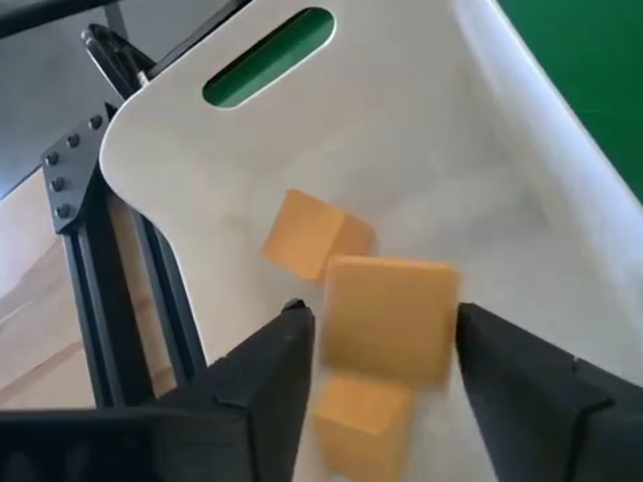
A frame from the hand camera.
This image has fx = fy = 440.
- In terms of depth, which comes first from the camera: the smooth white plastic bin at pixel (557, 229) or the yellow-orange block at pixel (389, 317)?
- The yellow-orange block.
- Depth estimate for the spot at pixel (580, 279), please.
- 15.6 centimetres.
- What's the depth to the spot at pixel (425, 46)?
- 17.9 centimetres.
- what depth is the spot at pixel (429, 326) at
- 10.0 centimetres.
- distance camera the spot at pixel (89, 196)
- 27.3 centimetres.
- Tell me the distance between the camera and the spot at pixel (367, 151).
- 20.6 centimetres.
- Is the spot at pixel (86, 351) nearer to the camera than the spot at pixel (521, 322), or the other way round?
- The spot at pixel (521, 322).
